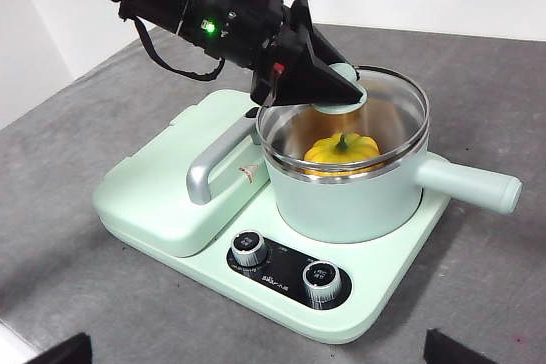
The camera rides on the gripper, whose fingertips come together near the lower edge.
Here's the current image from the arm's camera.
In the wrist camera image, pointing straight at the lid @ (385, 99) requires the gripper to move up.
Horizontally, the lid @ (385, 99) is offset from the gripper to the right.
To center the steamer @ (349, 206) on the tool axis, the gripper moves 8.3 centimeters to the right and 4.8 centimeters down.
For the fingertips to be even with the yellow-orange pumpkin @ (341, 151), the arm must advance 34.4 centimeters.
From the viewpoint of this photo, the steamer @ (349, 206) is 40.6 centimeters away.
